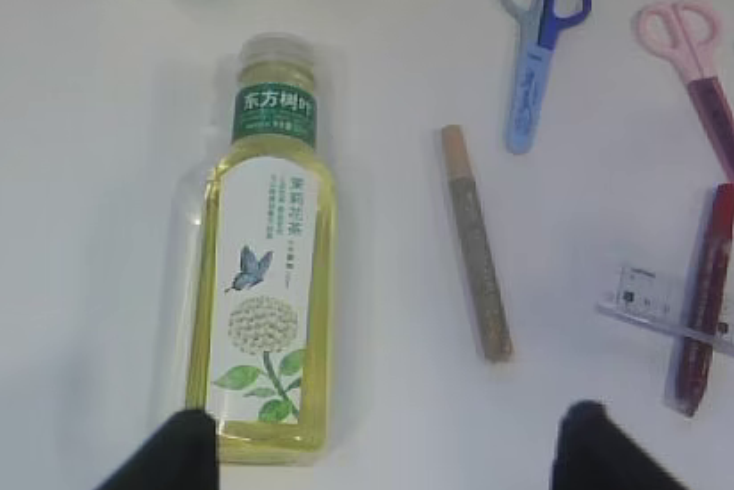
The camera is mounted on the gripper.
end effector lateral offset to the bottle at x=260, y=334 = 4.9 cm left
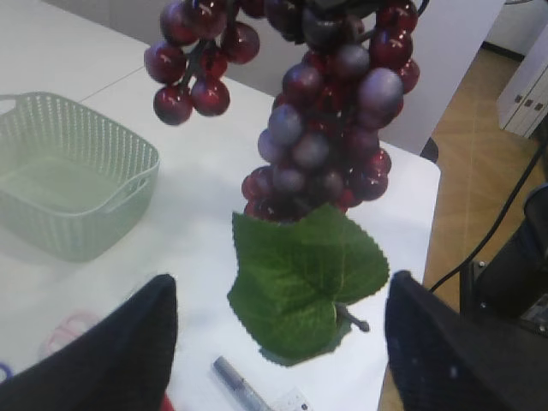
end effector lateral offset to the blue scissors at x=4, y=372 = 24.1 cm left
